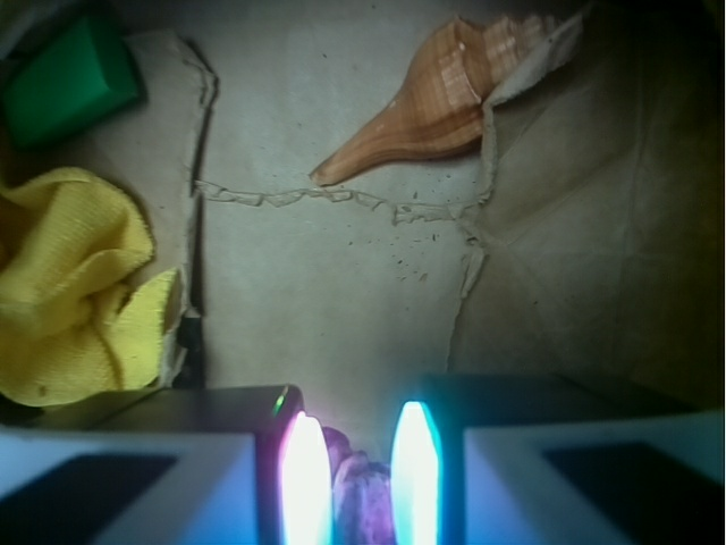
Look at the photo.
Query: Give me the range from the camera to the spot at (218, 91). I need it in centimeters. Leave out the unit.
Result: 13.8
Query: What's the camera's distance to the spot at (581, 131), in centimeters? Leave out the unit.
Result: 10.8
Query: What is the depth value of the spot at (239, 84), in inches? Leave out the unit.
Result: 5.4
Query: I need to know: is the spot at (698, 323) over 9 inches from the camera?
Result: no
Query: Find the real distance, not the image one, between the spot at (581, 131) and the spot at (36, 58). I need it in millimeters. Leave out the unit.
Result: 196
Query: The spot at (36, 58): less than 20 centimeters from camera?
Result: yes
